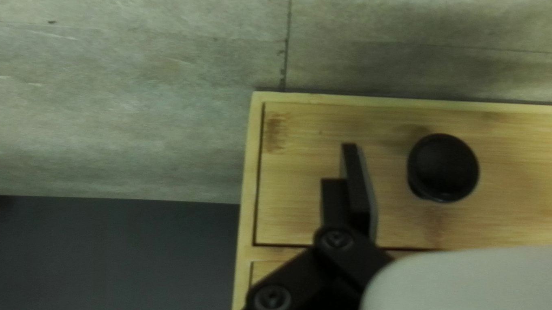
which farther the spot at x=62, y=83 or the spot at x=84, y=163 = spot at x=84, y=163
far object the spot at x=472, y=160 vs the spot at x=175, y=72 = spot at x=175, y=72
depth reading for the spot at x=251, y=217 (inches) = 7.6
